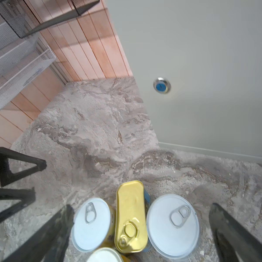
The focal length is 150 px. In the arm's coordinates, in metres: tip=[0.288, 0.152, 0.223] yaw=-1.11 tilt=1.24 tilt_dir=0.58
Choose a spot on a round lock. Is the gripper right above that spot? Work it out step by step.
Round lock: at (161, 85)
Going straight down, the gripper lands at: (175, 243)
Offset right in the image ≈ 0.029 m, after correcting for the viewing angle (in raw pixels, the point is left of the landing spot)
Offset up in the image ≈ 0.164 m
Image right, in the arm's axes = (cos(yaw), sin(yaw)) = (cos(-1.11), sin(-1.11)) = (0.445, -0.896)
Image up, in the arm's axes = (-sin(yaw), cos(yaw)) = (0.896, 0.445)
Move = offset right · image right + offset up · image up = 0.029 · (0.445, -0.896) + 0.164 · (0.896, 0.445) = (0.160, 0.047) m
New position = tip + move = (0.288, 0.152) + (0.160, 0.047) = (0.448, 0.199) m
Length of the move = √(0.160² + 0.047²) = 0.167 m
Lined up (within 0.02 m)? 0.167 ≥ 0.02, so no
